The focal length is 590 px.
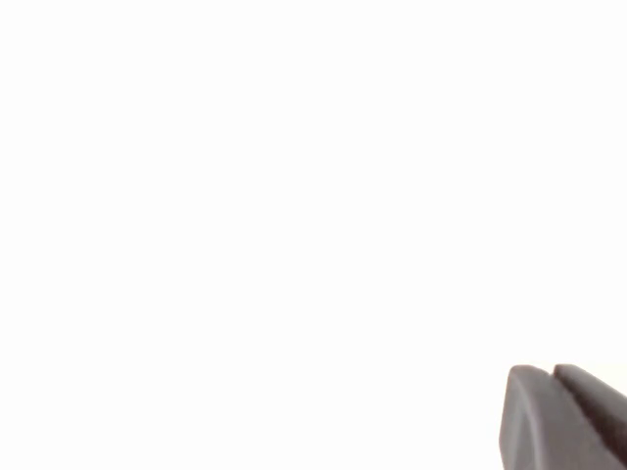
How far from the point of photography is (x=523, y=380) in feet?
0.354

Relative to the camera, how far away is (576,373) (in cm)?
11.0

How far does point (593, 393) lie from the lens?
10.1 centimetres

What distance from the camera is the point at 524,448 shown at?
4.06 inches

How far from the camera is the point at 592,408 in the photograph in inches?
3.80

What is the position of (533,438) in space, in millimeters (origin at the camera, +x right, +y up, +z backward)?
(35, -30, -96)

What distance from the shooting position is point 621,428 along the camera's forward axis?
0.298 ft

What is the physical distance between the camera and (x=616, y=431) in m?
0.091

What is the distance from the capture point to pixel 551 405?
97mm

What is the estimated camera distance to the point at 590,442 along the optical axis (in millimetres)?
87
